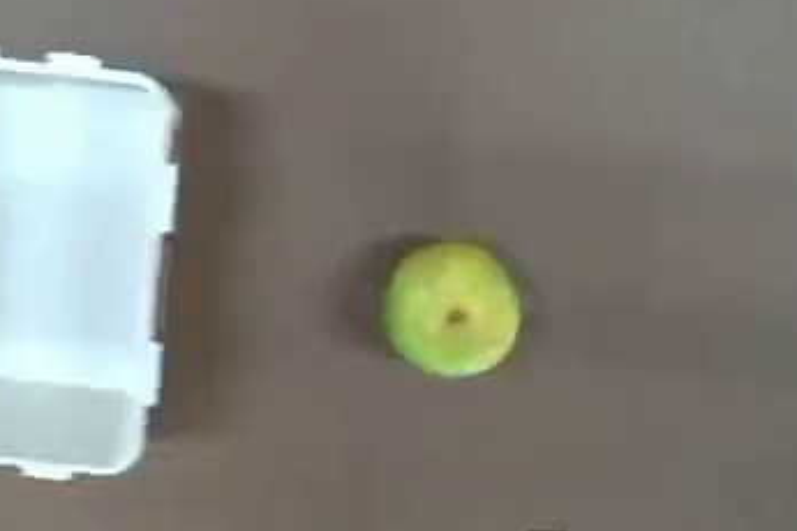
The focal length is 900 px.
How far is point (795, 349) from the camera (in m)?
0.59
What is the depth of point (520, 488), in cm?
61.1
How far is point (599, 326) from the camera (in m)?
0.59
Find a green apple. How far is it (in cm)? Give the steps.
Pixel: (453, 308)
Opposite edges: (386, 310), (520, 310)
Apparent size = 520 - 386 = 134 px
Actual size ≈ 7.9 cm
Depth = focal length × actual size / apparent size = 900 × 7.9 / 134 = 53.1 cm
